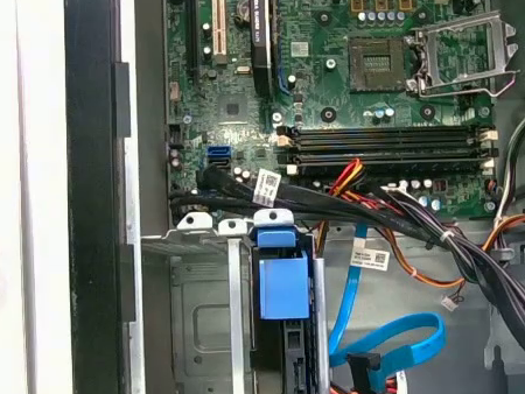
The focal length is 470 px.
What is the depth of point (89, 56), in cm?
18.6
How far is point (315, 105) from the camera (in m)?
0.348
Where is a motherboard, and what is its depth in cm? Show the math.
Location: (293, 68)
Opposite edges: (167, 96), (490, 96)
Apparent span = 490 - 167 = 323 px
Actual span: about 24.2 cm
Distance = focal length * actual span / apparent span = 470 * 24.2 / 323 = 35.2 cm
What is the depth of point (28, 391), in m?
0.355
